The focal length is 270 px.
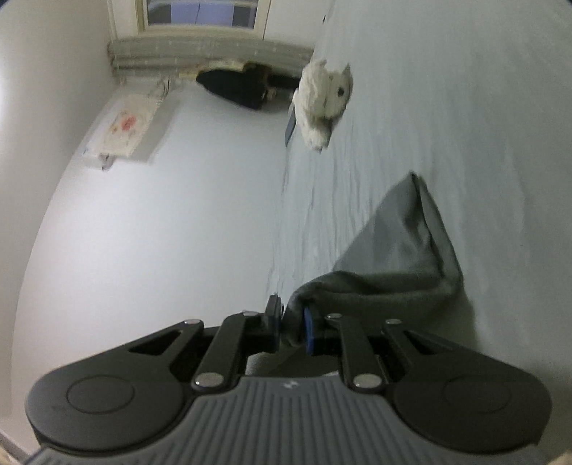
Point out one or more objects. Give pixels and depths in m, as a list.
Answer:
- sheet [467, 105]: 0.191 m

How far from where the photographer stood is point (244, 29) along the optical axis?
2.100 m

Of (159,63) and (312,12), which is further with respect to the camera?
(159,63)

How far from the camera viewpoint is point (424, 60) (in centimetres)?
26.5

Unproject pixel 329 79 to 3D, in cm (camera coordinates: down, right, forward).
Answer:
(-35.3, 9.9, 54.7)

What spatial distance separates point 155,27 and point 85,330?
9.561ft

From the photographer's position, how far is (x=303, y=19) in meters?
1.881

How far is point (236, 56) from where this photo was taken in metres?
2.203

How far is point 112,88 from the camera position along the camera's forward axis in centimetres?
225.9

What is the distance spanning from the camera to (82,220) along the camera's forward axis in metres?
1.778

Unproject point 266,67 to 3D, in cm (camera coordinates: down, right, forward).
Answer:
(-162.6, -20.0, 229.4)

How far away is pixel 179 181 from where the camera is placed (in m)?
2.087

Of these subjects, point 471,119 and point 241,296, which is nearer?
point 471,119

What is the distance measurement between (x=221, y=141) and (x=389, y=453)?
250.6 cm

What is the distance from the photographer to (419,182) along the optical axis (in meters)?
0.265

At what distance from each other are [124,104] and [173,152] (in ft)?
2.820

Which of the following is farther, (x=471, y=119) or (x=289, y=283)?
(x=289, y=283)

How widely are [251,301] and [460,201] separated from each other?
5.793 feet
